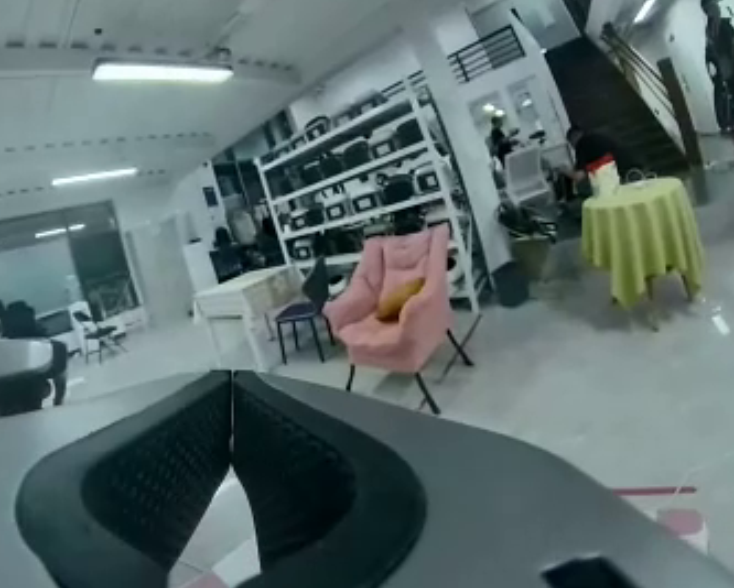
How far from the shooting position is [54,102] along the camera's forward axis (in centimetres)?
174.0

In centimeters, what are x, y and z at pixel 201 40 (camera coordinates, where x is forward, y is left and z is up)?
(199.4, 125.2, 210.0)

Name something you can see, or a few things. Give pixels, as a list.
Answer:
- yellow-green clothed table (640,230)

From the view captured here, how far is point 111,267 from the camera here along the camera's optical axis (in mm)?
4083

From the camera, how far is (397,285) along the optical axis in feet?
7.380

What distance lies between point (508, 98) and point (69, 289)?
9.760 metres

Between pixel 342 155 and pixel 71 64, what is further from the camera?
pixel 342 155

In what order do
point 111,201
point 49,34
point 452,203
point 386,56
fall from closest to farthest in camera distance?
point 49,34
point 452,203
point 111,201
point 386,56

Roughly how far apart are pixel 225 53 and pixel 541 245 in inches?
120.31

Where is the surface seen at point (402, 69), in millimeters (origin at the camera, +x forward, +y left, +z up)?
(6492, -1085, 4775)

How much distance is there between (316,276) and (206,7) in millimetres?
2268

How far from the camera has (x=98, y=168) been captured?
3.166 m

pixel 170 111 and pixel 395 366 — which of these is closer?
pixel 395 366

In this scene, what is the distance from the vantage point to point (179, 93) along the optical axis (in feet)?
8.823

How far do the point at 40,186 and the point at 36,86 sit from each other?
2389 millimetres

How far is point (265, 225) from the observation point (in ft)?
17.410

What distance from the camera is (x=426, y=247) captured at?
7.066 ft

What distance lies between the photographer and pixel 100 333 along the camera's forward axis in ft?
12.526
